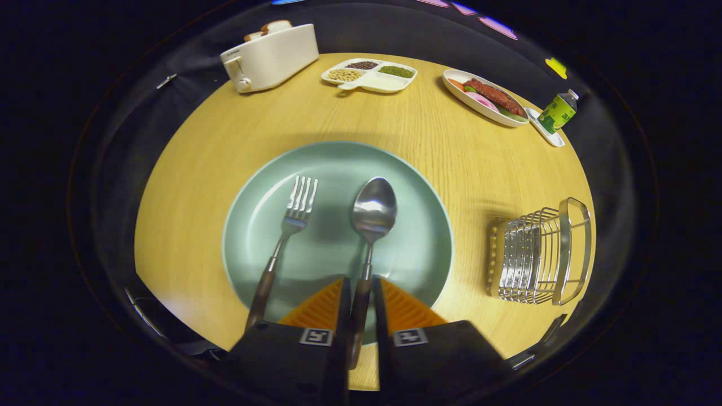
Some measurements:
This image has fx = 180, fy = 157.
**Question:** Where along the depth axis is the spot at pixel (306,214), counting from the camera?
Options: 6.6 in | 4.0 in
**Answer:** 6.6 in

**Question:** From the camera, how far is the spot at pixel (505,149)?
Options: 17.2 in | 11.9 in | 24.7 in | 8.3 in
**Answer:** 8.3 in

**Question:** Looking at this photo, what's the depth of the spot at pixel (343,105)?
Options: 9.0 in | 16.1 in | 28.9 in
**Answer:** 9.0 in

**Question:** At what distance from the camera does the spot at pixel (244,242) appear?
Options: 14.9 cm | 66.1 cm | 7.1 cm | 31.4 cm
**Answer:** 14.9 cm

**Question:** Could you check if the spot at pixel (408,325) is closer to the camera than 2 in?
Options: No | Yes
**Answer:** No

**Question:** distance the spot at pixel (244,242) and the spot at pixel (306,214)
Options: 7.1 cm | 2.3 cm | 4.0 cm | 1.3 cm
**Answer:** 7.1 cm

